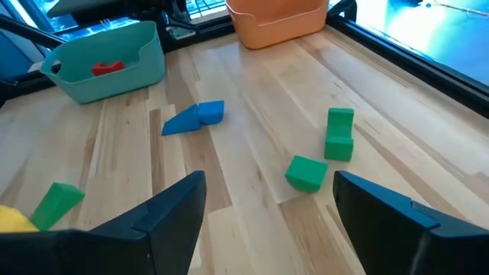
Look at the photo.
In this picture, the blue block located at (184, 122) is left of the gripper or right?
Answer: Left.
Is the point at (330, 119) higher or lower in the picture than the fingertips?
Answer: Higher.
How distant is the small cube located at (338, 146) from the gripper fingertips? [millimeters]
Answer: 184mm.
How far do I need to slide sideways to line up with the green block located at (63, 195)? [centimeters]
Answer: Left: 22.8cm.
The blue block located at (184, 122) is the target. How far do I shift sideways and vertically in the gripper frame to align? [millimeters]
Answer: Left: 106mm / down: 50mm.
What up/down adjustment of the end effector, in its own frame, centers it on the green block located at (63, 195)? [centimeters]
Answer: Down: 10.8cm.
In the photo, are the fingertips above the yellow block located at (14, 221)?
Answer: Yes.
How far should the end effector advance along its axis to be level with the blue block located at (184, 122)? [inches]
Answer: 9.9in.
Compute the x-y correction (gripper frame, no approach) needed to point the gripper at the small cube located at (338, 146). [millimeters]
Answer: Right: 87mm / down: 47mm.
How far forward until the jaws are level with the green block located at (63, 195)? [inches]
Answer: 5.9in.
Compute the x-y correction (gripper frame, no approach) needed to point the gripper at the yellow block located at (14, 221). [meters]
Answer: Left: 0.262m / down: 0.120m.
